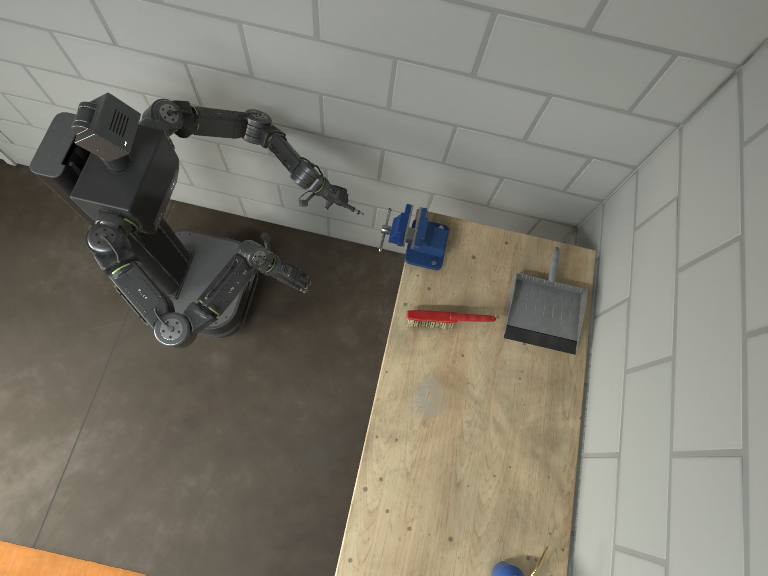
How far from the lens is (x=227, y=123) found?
163.8 cm

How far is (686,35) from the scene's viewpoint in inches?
46.44

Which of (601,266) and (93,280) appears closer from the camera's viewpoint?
(601,266)

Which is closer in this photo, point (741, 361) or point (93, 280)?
point (741, 361)

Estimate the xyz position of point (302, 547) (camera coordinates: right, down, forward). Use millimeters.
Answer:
(-357, 1137, 2243)

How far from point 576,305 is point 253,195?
1551mm

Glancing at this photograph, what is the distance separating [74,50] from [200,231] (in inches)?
42.55

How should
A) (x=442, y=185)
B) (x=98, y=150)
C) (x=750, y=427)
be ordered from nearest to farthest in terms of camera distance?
1. (x=750, y=427)
2. (x=98, y=150)
3. (x=442, y=185)

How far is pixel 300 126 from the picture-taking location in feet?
6.049

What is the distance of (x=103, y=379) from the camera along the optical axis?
7.879 ft

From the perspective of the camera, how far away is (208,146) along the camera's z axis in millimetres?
2116

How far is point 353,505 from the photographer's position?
148.2 centimetres

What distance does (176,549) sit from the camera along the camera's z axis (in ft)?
7.230

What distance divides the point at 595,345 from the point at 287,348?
56.86 inches

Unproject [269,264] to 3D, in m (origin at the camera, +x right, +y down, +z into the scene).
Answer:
(-0.328, -0.067, 1.464)

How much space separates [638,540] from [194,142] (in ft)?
6.680

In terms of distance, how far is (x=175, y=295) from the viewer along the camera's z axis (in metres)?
2.282

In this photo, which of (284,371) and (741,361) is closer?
(741,361)

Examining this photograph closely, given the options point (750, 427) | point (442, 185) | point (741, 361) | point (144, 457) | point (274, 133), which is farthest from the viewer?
point (144, 457)

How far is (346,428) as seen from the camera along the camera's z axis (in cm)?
241.5

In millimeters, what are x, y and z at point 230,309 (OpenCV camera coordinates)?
(-690, 97, 2301)

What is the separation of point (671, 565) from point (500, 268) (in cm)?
96.4

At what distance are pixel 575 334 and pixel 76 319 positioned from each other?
7.430 feet
